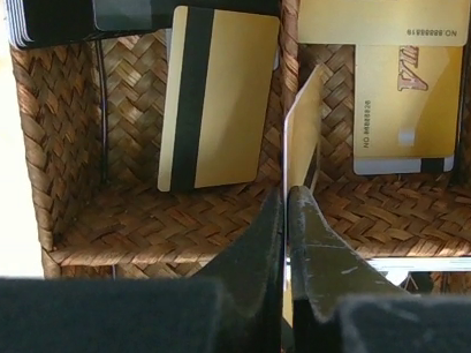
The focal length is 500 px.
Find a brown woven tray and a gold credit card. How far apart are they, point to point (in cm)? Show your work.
Brown woven tray: pixel (137, 232), depth ≈ 20.7 cm
Gold credit card: pixel (222, 42), depth ≈ 22.6 cm
Gap in the image plane ≈ 8.9 cm
Depth gap = 22.6 − 20.7 = 1.9 cm
Straight-line distance = √(gap in the image plane² + depth gap²) = √(8.9² + 1.9²) = 9.1 cm
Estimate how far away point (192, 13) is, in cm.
21.3
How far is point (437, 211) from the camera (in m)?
0.232
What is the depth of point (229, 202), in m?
0.240
